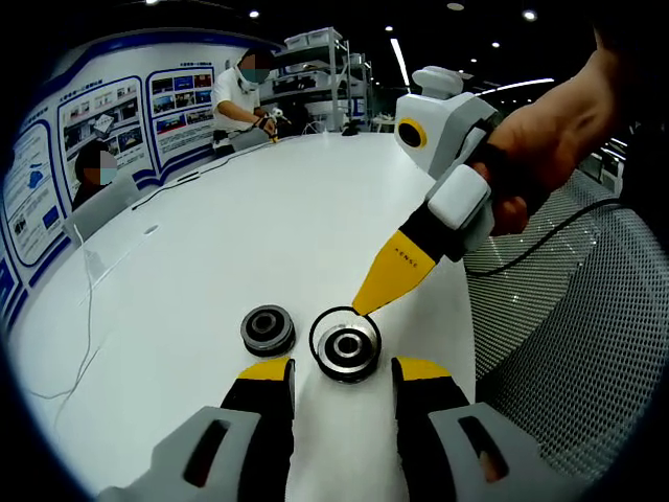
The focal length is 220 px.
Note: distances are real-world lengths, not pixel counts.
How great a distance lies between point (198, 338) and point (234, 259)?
0.12 meters

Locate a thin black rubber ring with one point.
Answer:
[310,339]

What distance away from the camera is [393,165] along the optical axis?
0.58 m

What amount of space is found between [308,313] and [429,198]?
138 millimetres

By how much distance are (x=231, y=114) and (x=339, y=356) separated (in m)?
1.47

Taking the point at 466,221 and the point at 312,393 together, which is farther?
the point at 312,393

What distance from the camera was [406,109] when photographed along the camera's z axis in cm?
13.5

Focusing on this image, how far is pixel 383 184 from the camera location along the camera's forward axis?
44.8cm

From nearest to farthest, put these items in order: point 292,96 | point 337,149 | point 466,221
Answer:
1. point 466,221
2. point 337,149
3. point 292,96

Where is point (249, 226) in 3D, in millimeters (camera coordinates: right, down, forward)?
(-145, -49, 332)

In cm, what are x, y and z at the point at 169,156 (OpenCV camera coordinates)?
(-179.4, -105.9, 164.4)

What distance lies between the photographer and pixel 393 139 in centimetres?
109.9

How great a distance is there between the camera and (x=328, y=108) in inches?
88.72

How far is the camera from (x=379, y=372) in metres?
0.14

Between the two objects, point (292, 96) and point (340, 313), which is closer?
point (340, 313)

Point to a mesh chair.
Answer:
(564, 346)

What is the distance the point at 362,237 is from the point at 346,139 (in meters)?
1.02

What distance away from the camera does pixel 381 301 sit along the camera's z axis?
0.362ft

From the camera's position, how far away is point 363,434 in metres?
0.11
